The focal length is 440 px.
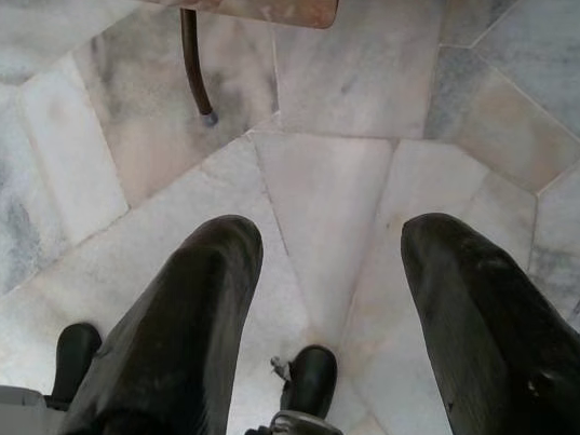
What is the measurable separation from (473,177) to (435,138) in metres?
0.084

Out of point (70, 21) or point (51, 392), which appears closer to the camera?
point (51, 392)

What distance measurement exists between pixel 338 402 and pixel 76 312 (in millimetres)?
422

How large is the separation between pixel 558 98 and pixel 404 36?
0.267 meters

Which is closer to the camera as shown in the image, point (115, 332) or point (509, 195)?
point (115, 332)

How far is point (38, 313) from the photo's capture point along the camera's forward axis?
695mm

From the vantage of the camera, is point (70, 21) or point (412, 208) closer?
point (412, 208)

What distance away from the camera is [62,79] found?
753 millimetres

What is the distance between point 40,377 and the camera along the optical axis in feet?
2.224

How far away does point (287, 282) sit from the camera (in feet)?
2.183

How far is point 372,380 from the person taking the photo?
0.633 meters

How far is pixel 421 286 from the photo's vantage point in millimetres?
89

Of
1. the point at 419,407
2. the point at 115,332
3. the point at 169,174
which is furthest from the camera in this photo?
the point at 169,174

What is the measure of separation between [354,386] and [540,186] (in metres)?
0.415

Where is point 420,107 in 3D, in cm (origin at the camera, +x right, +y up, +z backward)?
(21.2, 17.8, -68.6)

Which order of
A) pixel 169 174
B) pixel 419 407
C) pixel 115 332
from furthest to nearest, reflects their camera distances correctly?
pixel 169 174 > pixel 419 407 > pixel 115 332

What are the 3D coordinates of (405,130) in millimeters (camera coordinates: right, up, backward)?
(186, 140, -682)

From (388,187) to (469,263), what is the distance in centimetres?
61.5

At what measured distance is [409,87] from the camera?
27.24 inches

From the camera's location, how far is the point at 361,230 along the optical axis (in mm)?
666

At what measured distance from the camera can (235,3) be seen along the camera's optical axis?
0.459 m

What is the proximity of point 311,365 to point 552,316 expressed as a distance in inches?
23.34

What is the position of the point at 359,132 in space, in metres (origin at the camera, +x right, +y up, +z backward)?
(0.112, 0.137, -0.689)
